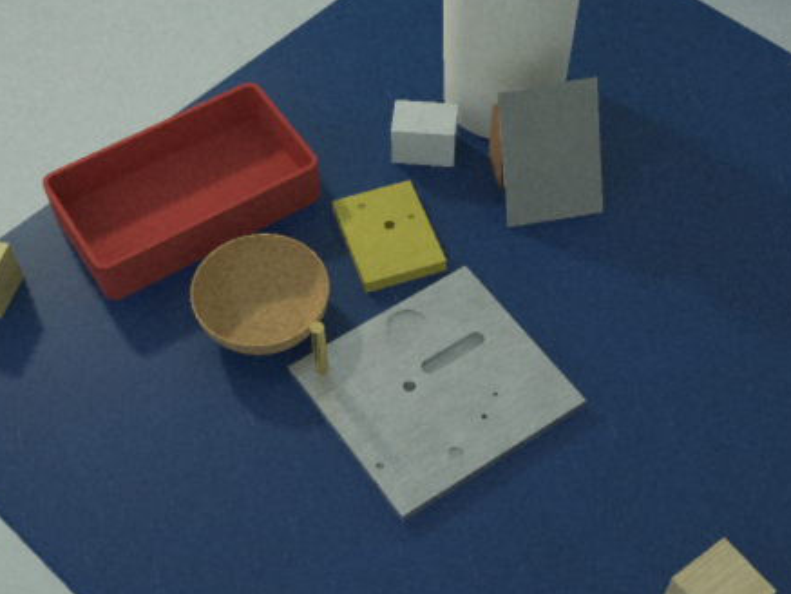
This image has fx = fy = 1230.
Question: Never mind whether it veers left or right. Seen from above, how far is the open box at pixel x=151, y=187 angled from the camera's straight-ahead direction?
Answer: Approximately 59°.

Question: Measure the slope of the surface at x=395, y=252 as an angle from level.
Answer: Approximately 0°.

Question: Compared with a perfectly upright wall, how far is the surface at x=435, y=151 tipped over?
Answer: Approximately 0°.

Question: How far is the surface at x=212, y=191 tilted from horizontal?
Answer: Approximately 0°.

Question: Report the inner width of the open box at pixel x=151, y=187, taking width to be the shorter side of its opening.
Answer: Approximately 12.5 centimetres.

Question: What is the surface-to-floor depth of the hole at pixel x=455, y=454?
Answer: Approximately 0.4 centimetres.

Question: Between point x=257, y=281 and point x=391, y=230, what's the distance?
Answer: Approximately 13.8 centimetres.

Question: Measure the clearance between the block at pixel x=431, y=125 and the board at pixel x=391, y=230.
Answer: Approximately 3.4 centimetres.

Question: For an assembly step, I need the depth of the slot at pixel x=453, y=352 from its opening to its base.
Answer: Approximately 0.9 centimetres.

